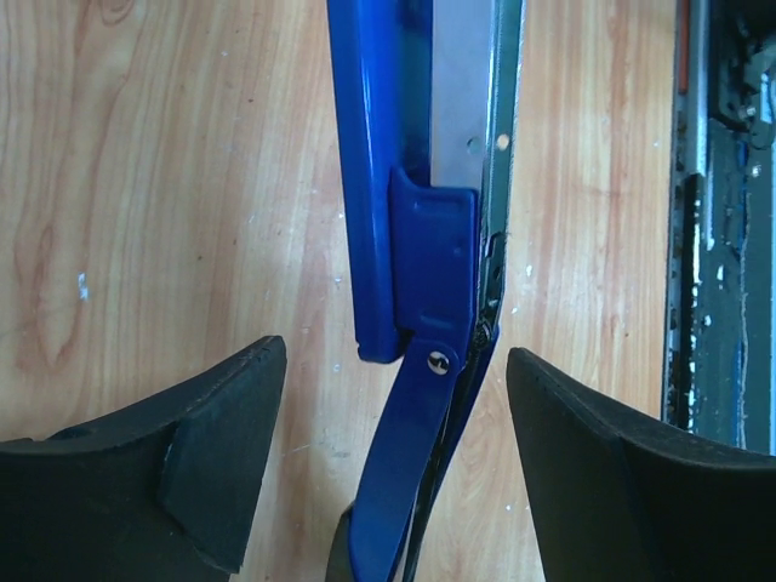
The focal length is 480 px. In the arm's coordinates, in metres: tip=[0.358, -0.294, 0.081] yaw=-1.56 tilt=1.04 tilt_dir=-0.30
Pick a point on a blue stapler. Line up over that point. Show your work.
Blue stapler: pixel (427, 69)
Where the gripper would land: (393, 354)
Gap right in the image ≈ -0.021 m, after correcting for the viewing angle (in raw pixels, the point is right of the landing spot)
Gap up in the image ≈ 0.060 m
Image right, in the arm's axes = (cos(yaw), sin(yaw)) = (cos(-1.56), sin(-1.56)) = (0.011, -1.000)
Image up, in the arm's axes = (-sin(yaw), cos(yaw)) = (1.000, 0.011)
Move = gap right * image right + gap up * image up = -0.021 * (0.011, -1.000) + 0.060 * (1.000, 0.011) = (0.060, 0.022) m
Target = tip + move = (0.358, -0.294) + (0.060, 0.022) = (0.418, -0.272) m
Distance to move = sqrt(0.060^2 + 0.022^2) = 0.064 m
Lined up before moving (within 0.02 m)? 0.064 >= 0.02, so no
